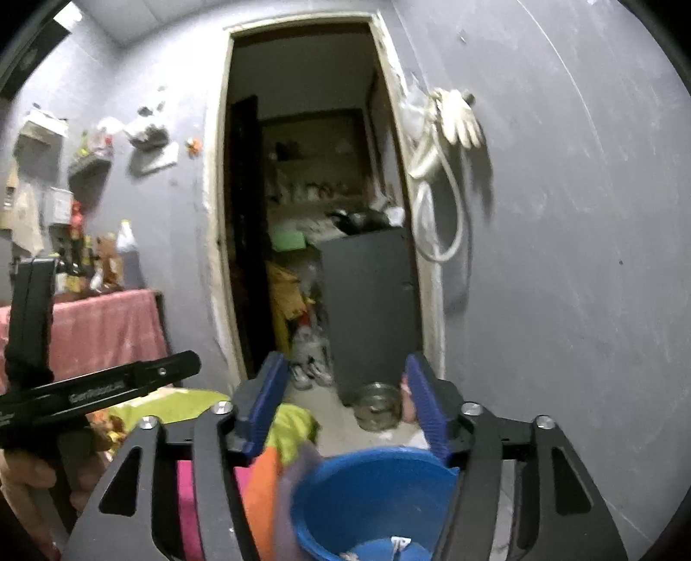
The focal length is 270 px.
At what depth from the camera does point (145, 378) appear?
0.11m

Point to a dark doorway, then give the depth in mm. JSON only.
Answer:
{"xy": [311, 216], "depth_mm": 2064}

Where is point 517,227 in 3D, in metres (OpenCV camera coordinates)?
(0.419, -0.142, 0.524)

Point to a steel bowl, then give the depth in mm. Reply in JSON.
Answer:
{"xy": [378, 406], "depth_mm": 1042}

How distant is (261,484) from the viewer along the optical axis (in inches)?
9.26

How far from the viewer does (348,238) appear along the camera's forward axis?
119.2 cm

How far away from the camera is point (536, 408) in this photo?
46.4 cm

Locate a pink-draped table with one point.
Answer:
[99, 328]

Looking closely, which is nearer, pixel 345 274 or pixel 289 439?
pixel 289 439

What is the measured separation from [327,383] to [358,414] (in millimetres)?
506

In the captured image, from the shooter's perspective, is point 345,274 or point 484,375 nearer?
point 484,375

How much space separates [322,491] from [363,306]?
923 mm

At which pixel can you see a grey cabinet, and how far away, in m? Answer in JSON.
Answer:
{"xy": [372, 311], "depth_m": 1.226}

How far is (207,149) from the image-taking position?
0.77m

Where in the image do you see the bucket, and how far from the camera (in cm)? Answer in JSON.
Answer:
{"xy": [376, 496], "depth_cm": 39.2}

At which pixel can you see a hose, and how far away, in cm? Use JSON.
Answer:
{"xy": [461, 209], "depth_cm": 71.7}

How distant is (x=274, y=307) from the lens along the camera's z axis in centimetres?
172.7

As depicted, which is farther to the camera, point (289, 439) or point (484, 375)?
point (484, 375)

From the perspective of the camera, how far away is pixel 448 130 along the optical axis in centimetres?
55.4

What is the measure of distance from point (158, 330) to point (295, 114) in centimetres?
207.9

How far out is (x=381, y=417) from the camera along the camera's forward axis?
1018 mm

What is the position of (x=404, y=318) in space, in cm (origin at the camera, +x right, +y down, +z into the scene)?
(29.5, 14.9, 124.4)

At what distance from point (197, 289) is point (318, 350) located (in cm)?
105.9
